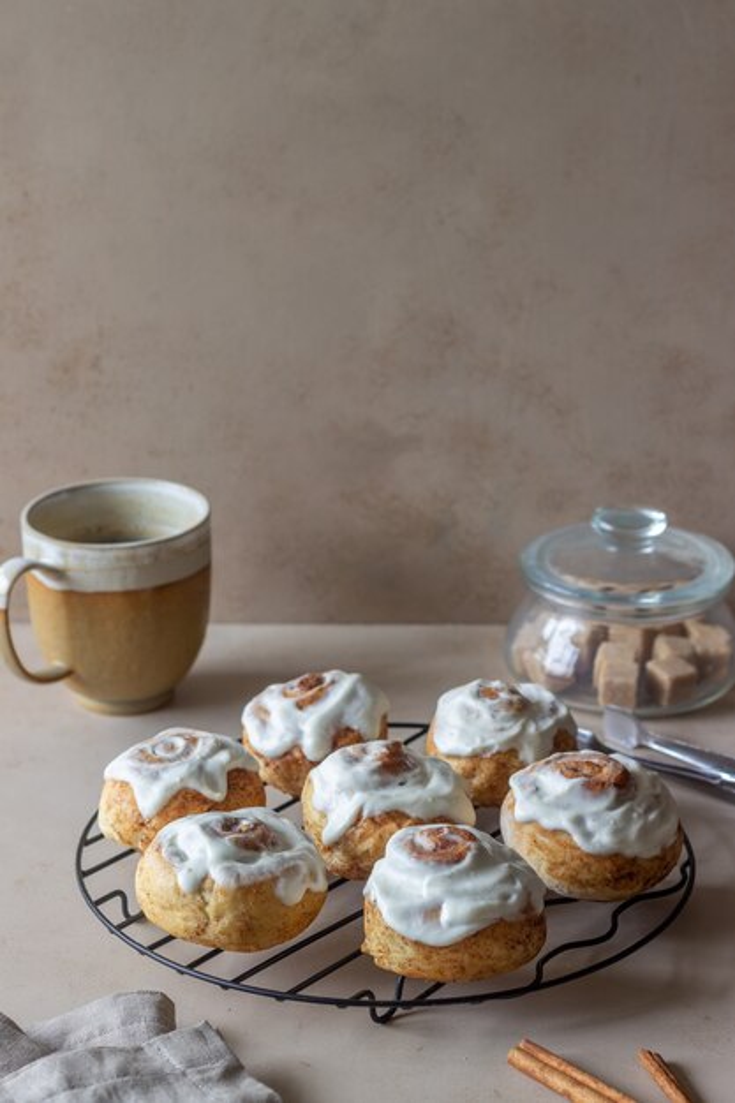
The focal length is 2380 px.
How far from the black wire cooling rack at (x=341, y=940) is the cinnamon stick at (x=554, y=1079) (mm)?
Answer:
141 millimetres
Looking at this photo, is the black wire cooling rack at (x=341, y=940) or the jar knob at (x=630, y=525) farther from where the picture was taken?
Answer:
The jar knob
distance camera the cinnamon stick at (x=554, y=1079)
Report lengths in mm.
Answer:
995 millimetres
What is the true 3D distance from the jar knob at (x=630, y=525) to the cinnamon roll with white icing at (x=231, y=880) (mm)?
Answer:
380 millimetres
